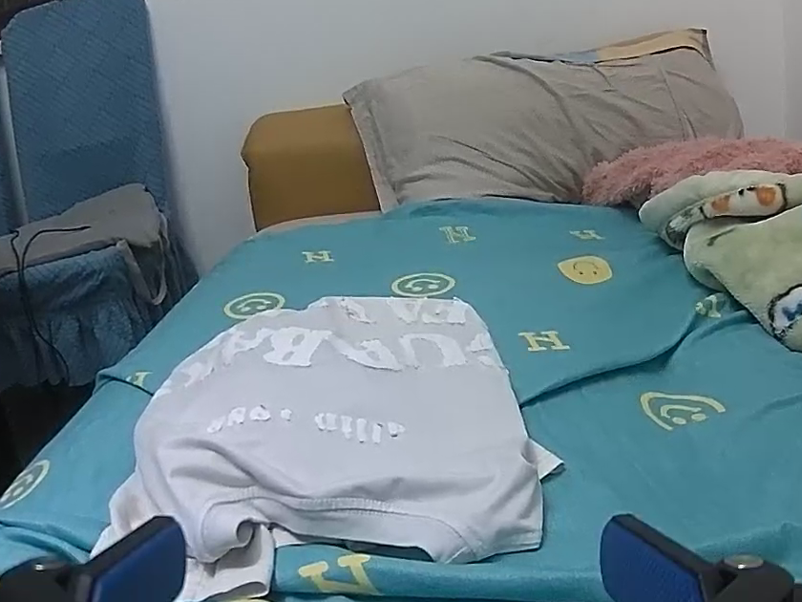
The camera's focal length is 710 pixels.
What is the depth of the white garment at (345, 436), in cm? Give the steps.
Real size ≈ 26.2 cm
Edge pixels: (134, 470), (518, 410)
Size in the image = √((518 − 134)² + (470 − 410)²) = 389 px
Depth = focal length × real size ÷ size in the image = 710 × 26.2 ÷ 389 = 47.8 cm
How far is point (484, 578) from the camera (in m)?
0.358
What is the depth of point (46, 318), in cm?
113.8
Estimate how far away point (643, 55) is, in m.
1.169
